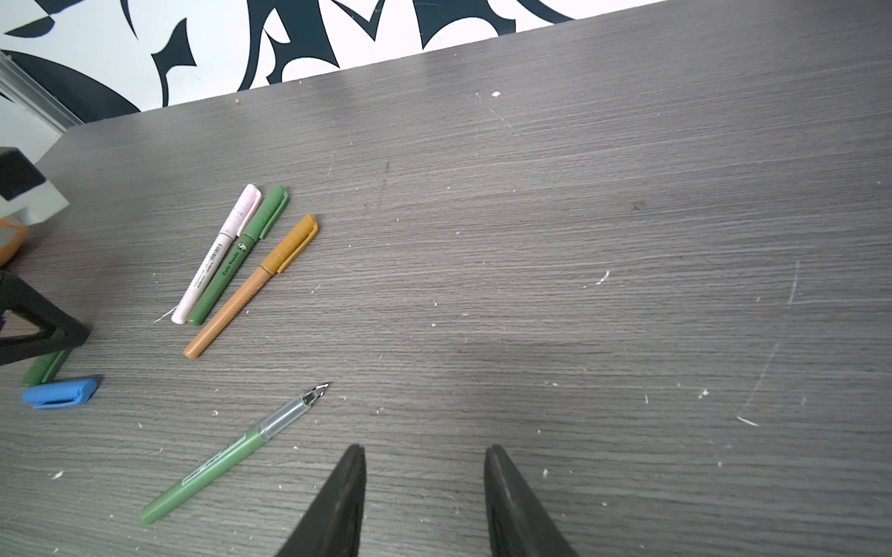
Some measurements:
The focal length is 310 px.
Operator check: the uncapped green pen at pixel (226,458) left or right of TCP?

left

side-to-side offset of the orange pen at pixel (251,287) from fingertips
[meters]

left: 0.136

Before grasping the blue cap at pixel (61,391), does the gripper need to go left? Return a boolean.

True

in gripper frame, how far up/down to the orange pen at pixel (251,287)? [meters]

down: 0.028

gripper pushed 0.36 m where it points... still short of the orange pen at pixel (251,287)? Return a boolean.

False

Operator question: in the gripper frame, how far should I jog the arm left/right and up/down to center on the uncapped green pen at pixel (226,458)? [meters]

left: 0.119, down: 0.088

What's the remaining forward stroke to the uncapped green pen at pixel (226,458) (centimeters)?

6.4

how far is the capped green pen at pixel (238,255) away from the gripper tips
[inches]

9.9

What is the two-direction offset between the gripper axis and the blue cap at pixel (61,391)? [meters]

left: 0.280, down: 0.092

